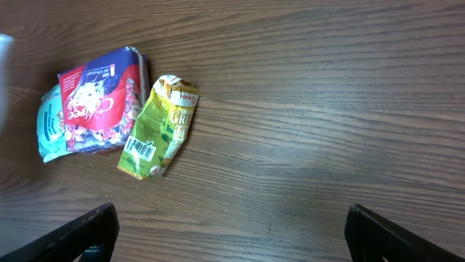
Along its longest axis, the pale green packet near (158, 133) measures 0.132m.
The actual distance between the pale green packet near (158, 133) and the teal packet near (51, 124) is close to 0.200m.
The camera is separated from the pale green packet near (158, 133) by 0.295m.
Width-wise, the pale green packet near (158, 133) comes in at 0.064m.
